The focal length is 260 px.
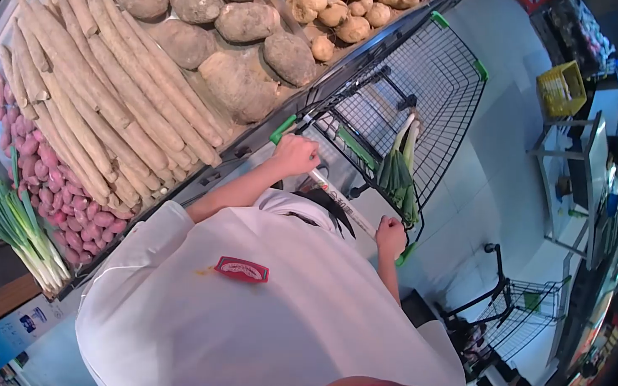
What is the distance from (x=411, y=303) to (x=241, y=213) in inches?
81.67

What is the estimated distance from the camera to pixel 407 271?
1.788 metres

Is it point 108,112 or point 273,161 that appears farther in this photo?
point 273,161

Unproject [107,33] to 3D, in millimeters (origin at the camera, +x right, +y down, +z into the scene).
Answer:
(-435, -351, 350)

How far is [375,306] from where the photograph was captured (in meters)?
0.302

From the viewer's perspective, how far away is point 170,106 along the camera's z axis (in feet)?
1.585

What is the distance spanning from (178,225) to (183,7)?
0.449m

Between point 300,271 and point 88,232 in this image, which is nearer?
point 300,271

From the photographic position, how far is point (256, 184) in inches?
20.88

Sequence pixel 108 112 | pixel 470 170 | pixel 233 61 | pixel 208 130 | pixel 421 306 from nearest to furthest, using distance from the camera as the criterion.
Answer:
1. pixel 108 112
2. pixel 233 61
3. pixel 208 130
4. pixel 470 170
5. pixel 421 306

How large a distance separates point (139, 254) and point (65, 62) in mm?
479

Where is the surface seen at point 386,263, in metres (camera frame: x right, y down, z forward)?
(0.207, 0.184, 0.634)

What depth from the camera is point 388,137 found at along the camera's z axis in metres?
1.186

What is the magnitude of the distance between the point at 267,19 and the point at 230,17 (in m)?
0.087

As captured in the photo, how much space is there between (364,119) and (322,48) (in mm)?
622

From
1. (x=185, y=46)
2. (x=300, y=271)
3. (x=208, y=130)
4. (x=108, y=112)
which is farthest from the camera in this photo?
(x=208, y=130)

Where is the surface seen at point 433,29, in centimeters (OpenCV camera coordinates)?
(59.3, -69.5, 87.8)

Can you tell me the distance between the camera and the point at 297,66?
22.47 inches

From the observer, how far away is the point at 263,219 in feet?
1.386

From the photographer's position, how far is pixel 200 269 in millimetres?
236

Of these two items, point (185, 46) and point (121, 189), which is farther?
point (121, 189)

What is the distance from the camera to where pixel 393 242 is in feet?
2.192

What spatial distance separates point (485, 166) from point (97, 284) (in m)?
2.322
